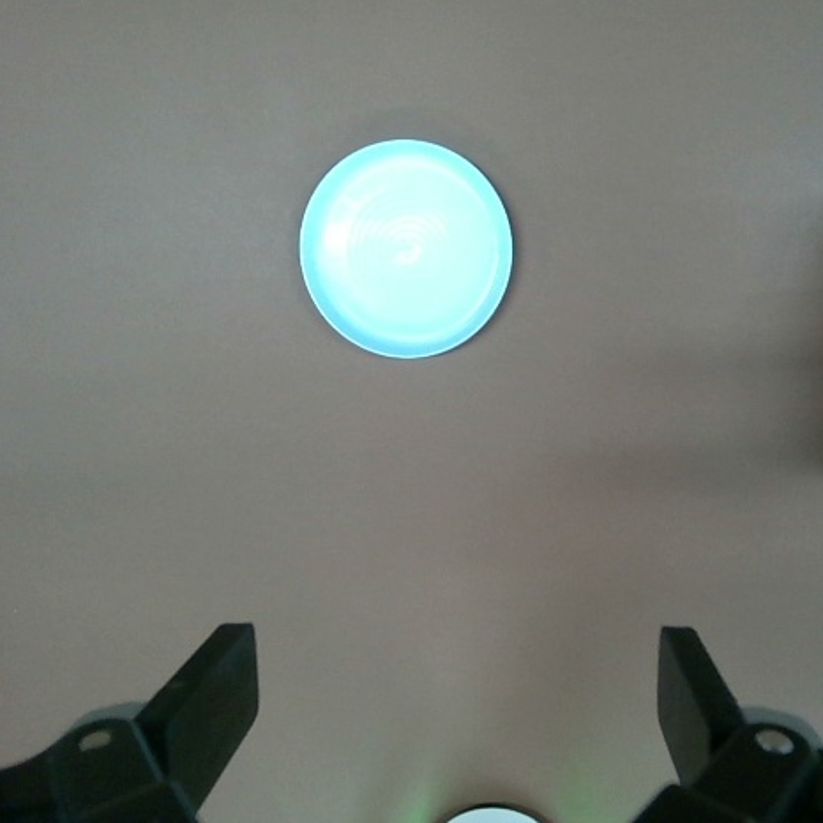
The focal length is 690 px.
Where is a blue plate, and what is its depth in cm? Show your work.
Location: (407, 226)
Edges: (406, 140), (406, 357)
Apparent size = 357 - 140 = 217 px
Physical size ≈ 18.6 cm
Depth = focal length · physical size / apparent size = 690 · 18.6 / 217 = 59.1 cm
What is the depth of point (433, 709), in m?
0.696
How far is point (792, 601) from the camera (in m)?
0.662
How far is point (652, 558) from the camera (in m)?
0.659
